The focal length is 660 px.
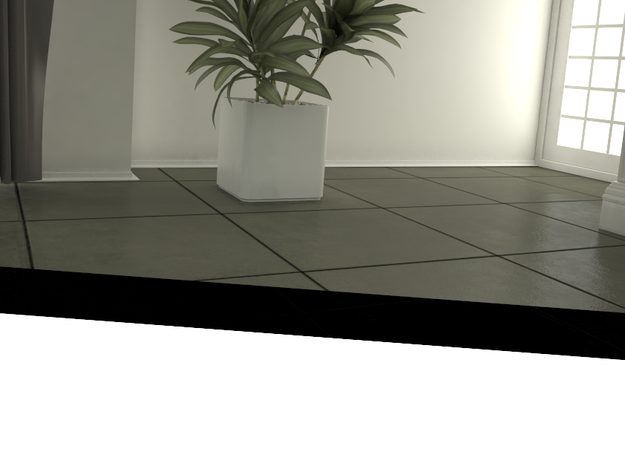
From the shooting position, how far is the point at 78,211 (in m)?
2.02

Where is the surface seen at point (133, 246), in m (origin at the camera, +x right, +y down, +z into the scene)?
(-0.46, 0.03, 1.71)

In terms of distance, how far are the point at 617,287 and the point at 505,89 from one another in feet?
7.52

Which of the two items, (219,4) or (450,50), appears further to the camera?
(450,50)

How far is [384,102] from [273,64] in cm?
135

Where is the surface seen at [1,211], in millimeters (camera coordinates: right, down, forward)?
(-927, -70, 1969)

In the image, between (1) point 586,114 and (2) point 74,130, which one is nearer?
(2) point 74,130

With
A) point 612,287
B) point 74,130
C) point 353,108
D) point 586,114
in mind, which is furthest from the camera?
point 586,114

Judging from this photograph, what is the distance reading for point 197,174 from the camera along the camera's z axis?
2.83 m

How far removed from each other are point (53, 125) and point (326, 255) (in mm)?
1297

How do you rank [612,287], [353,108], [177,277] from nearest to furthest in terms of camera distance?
[177,277] < [612,287] < [353,108]

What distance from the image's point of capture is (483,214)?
241 centimetres

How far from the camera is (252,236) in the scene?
74.4 inches

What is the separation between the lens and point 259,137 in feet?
7.49

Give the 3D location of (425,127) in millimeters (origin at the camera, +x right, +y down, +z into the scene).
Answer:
(618, -582, 3526)

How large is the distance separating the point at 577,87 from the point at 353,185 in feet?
5.46

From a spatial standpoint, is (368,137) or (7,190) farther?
(368,137)

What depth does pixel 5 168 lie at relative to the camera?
2.14 m

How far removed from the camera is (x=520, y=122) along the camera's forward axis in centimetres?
381

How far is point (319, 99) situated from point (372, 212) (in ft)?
3.55

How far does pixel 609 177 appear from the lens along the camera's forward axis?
3.46m

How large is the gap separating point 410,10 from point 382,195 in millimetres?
737

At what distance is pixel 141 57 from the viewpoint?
2.78 meters
